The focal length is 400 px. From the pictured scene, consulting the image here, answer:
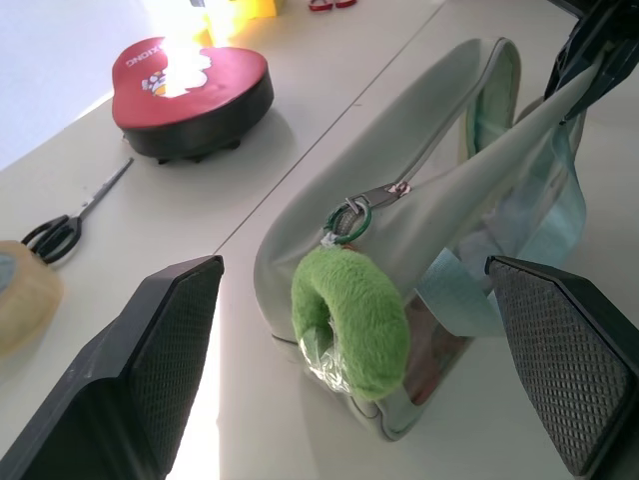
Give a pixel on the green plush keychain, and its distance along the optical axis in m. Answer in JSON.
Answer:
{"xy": [348, 320], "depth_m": 0.111}

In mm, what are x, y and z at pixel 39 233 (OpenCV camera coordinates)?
(-305, -9, 423)

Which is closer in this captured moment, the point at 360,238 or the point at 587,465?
the point at 587,465

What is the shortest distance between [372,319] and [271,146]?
1.269 feet

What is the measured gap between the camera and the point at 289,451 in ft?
0.806

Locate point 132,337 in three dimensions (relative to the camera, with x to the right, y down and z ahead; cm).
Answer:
(-3.0, 1.5, 6.3)

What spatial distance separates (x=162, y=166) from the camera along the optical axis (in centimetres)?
47.3

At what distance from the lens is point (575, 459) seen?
6.8 cm

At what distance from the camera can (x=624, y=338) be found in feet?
0.205

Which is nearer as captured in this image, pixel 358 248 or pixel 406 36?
pixel 358 248

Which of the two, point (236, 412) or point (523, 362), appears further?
point (236, 412)

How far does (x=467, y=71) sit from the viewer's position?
22.7 cm

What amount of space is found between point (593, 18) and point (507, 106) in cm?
6.1

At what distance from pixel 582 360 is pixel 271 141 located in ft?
1.440

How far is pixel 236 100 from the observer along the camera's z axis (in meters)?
0.438

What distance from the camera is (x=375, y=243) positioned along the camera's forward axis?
0.147 m

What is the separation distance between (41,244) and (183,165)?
170 mm

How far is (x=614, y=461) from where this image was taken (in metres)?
0.063
